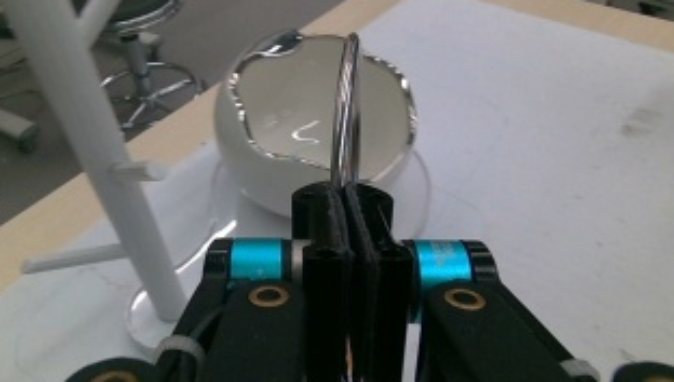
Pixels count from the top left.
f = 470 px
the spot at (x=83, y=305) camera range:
29.5 cm
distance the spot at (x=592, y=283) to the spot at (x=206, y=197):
27.6 cm
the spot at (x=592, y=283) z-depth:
32.4 cm
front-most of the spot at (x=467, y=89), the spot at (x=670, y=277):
The spot at (x=670, y=277)
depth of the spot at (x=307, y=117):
35.8 cm
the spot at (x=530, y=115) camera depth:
45.0 cm
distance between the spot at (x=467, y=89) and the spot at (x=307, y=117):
19.7 cm
